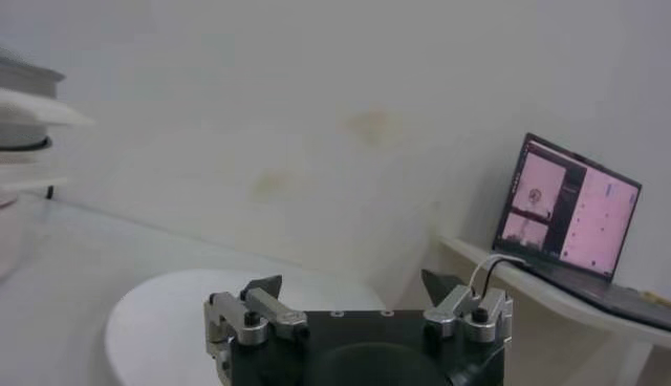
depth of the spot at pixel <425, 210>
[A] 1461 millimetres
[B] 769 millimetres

B

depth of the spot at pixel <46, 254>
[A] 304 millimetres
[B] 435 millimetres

B

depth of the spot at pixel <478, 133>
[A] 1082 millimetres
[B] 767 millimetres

B

